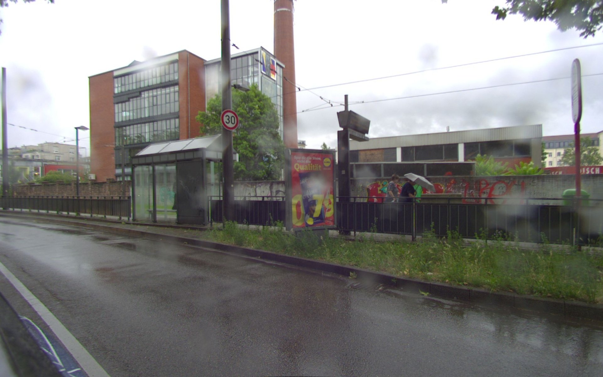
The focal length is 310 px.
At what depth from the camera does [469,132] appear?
20953 mm

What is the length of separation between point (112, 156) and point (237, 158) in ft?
131

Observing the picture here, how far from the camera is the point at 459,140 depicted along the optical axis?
21.2 m

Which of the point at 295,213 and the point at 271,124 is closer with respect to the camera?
the point at 295,213

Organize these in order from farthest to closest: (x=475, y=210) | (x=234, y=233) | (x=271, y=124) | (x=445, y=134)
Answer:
(x=271, y=124), (x=445, y=134), (x=234, y=233), (x=475, y=210)

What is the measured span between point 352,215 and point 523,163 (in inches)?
519

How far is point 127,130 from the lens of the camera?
46.3 meters

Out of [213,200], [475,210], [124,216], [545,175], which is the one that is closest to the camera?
[475,210]

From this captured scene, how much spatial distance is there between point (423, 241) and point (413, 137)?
17.1 metres

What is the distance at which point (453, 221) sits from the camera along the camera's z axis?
6.75 metres

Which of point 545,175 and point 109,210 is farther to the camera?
point 545,175

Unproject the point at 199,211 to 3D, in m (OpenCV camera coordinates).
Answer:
(-3.29, 0.78, 10.61)

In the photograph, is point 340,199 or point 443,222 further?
point 340,199

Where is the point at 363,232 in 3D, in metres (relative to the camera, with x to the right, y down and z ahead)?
(1.68, 1.10, 7.86)

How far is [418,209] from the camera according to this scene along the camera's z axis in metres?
7.09

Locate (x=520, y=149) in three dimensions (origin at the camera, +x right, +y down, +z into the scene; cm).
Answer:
(1650, -271, 2309)

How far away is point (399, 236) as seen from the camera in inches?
301

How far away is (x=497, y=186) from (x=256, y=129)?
77.4 ft

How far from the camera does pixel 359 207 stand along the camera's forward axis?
25.5 feet

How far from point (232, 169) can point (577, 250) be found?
1101 inches

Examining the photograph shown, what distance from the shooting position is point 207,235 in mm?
8723

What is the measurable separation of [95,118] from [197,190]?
44.6 m

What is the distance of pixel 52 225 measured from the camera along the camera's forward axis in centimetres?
1463
